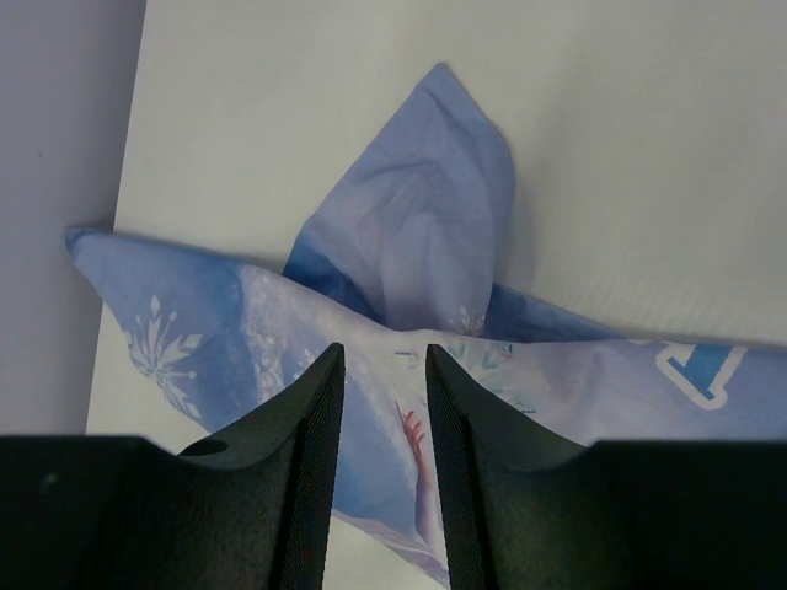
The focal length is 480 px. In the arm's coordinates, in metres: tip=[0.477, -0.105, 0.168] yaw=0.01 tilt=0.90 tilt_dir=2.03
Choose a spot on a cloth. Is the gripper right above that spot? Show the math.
Cloth: pixel (223, 331)
Where the gripper would land: (506, 307)
Offset right in the image ~ -0.230 m
Offset up in the image ~ -0.033 m
Image right, in the arm's axes = (cos(yaw), sin(yaw)) = (cos(0.01), sin(0.01)) = (1.000, 0.010)
Image up, in the arm's axes = (-sin(yaw), cos(yaw)) = (-0.010, 1.000)
Move = offset right * image right + offset up * image up = -0.230 * (1.000, 0.010) + (-0.033) * (-0.010, 1.000) = (-0.230, -0.035) m
Goal = tip + move = (0.477, -0.105) + (-0.230, -0.035) = (0.247, -0.140) m
Distance to move = sqrt((-0.230)**2 + (-0.035)**2) = 0.233 m
Lined up (within 0.02 m)? 0.233 >= 0.02, so no
